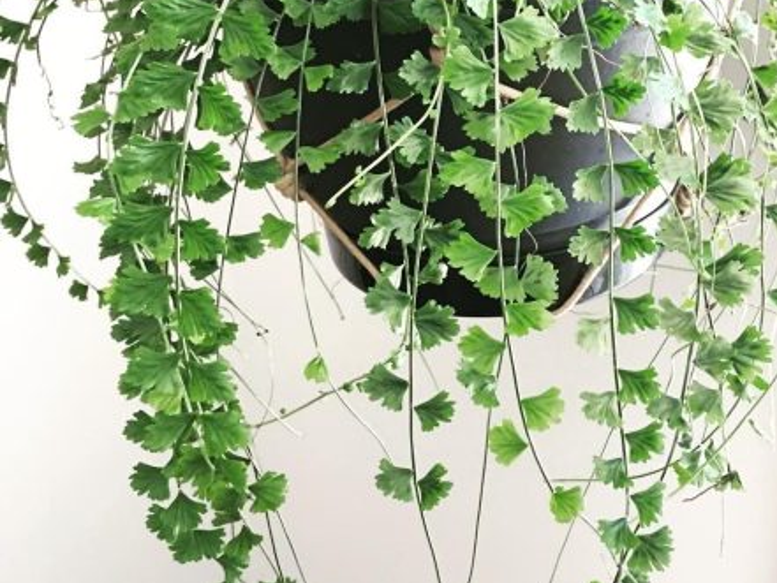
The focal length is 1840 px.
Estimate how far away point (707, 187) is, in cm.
83.0
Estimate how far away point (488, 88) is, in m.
0.79
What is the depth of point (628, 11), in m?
0.82
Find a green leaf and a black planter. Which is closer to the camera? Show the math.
Green leaf: at (513, 120), depth ≈ 76.4 cm
Black planter: at (451, 136), depth ≈ 85.8 cm
Depths: 76.4 < 85.8
Closer: green leaf
